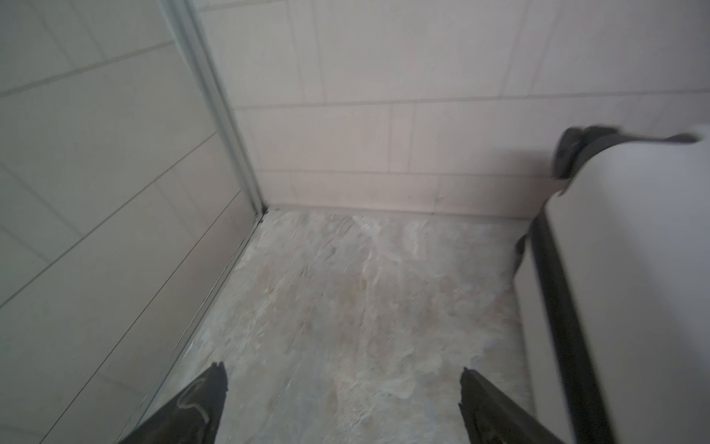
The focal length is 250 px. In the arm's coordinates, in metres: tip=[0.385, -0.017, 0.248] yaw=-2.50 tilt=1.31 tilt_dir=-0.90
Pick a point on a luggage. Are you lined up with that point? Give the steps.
Luggage: at (633, 269)
Spot straight below the gripper: below the image
Error right in the image ≈ 0.198 m
Error up in the image ≈ 0.075 m
Image right, in the arm's axes = (cos(yaw), sin(yaw)) = (cos(-2.50), sin(-2.50)) = (-0.801, -0.598)
Image up, in the arm's axes = (-sin(yaw), cos(yaw)) = (0.598, -0.801)
Move = error right · image right + error up · image up = 0.198 · (-0.801, -0.598) + 0.075 · (0.598, -0.801) = (-0.114, -0.178) m
Target = tip + move = (0.385, -0.017) + (-0.114, -0.178) = (0.271, -0.195) m
Distance to move = √((-0.114)² + (-0.178)²) = 0.211 m
Lined up (within 0.02 m)? 0.211 ≥ 0.02, so no
